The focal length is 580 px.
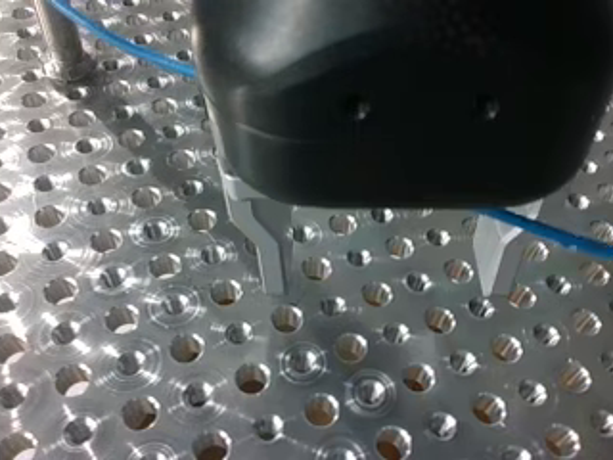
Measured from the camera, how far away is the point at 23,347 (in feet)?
0.517

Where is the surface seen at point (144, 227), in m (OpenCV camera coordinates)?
(-0.050, -0.001, 0.185)

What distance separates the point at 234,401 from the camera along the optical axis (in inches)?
5.93

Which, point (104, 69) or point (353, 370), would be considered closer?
point (353, 370)

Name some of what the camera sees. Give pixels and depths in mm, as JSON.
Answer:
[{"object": "post", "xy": [62, 43], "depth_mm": 213}]

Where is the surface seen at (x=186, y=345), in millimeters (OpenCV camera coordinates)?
(-33, 32, 163)

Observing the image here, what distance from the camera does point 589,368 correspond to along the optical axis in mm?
161

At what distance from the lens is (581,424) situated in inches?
5.94

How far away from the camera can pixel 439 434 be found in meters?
0.148

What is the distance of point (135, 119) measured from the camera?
21.5cm

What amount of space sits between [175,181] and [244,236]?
0.033 m

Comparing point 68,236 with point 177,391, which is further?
point 68,236

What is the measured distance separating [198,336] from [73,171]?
0.075 metres

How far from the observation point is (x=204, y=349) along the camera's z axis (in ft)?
0.522

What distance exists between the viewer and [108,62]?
235mm

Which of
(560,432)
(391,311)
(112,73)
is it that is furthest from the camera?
(112,73)

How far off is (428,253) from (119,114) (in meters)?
0.122

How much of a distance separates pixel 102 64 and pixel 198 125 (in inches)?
1.99
